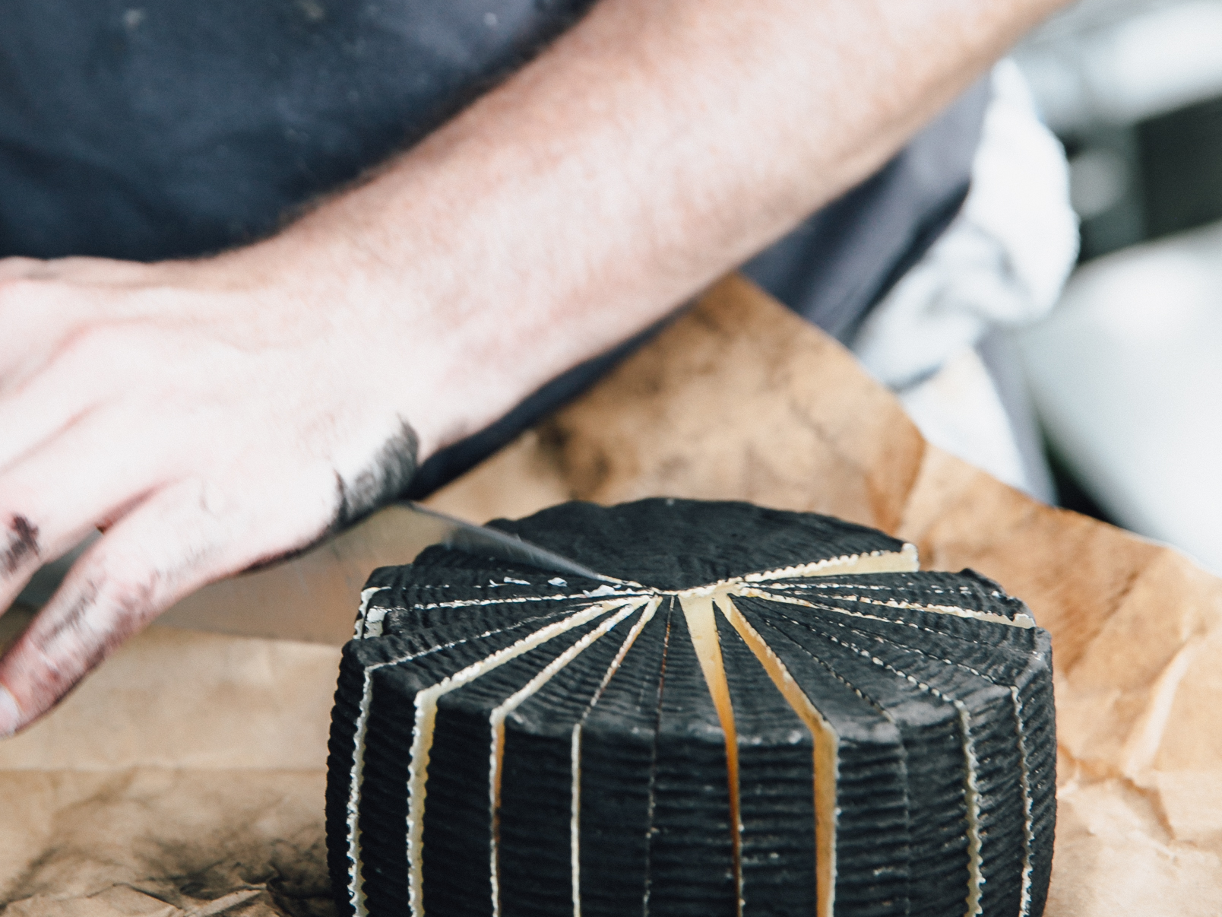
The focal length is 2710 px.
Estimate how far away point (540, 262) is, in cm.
85.4
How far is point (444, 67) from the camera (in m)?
0.915
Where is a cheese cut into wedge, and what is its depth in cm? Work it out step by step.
Position in the image: (696, 782)
Edge pixels: (334, 775), (1052, 789)
Size in the image = √((1052 - 334)² + (789 - 775)²) = 718 px
Physical size ≈ 18.9 cm
Distance from the camera = focal length × physical size / size in the image = 2710 × 18.9 / 718 = 71.3 cm
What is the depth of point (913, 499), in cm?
88.7
